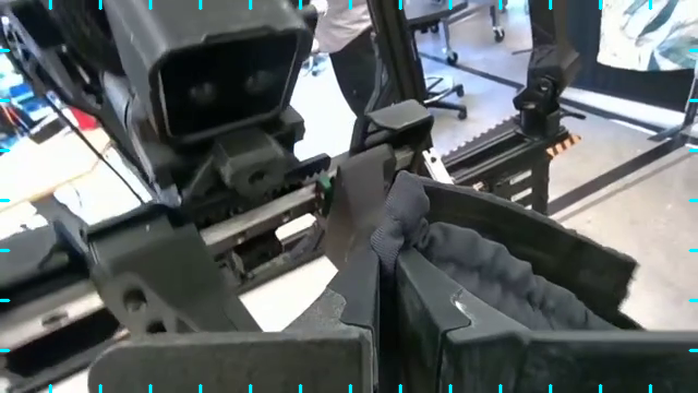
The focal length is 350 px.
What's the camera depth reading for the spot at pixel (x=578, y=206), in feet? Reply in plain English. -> It's roughly 5.4 feet from the lens.
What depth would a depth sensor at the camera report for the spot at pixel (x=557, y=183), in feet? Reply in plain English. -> Somewhere near 5.9 feet.
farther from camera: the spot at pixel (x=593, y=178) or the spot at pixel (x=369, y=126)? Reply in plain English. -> The spot at pixel (x=593, y=178) is the farther one.
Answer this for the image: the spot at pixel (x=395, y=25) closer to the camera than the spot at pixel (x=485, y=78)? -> Yes
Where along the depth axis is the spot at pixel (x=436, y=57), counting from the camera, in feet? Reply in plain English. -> I'd estimate 12.0 feet.
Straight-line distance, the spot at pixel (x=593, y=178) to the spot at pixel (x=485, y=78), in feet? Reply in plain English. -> Estimated: 5.6 feet.
